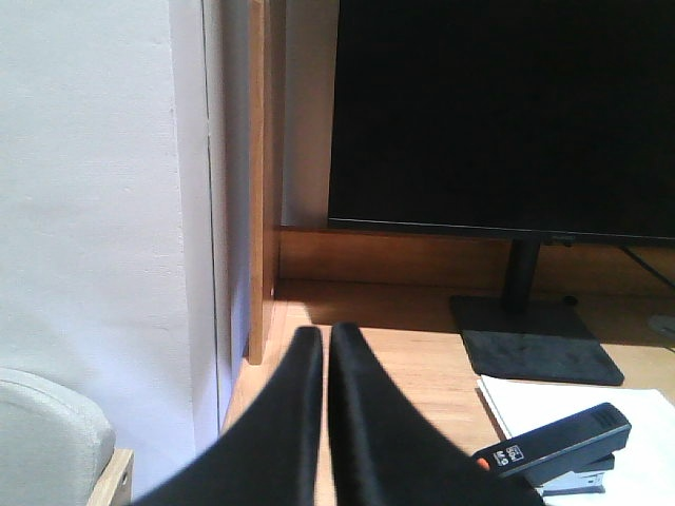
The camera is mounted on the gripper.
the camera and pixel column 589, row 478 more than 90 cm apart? no
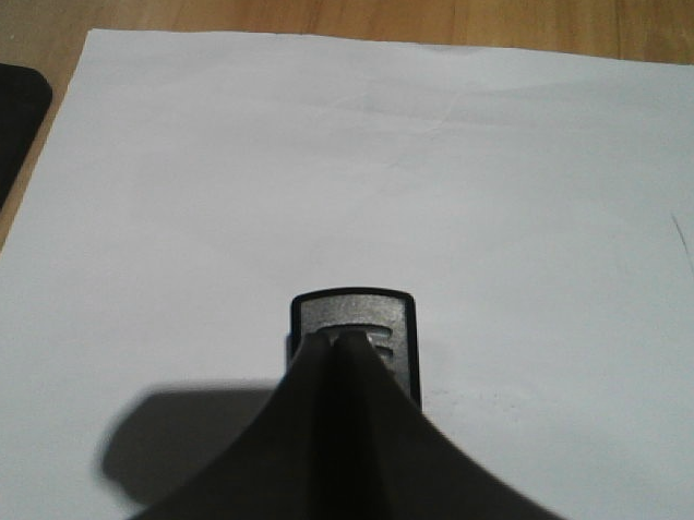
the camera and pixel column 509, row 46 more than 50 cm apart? no
